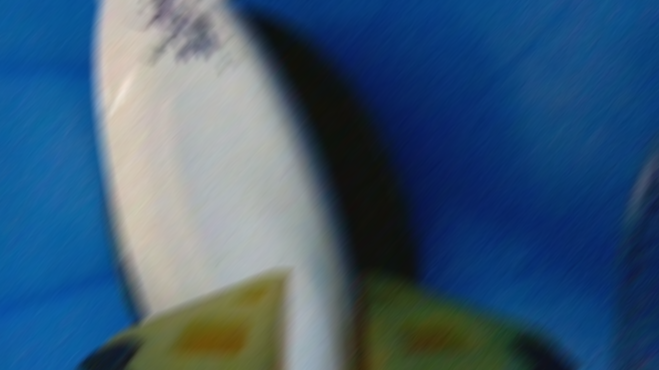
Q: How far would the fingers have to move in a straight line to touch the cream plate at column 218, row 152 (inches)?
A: 2.3 inches
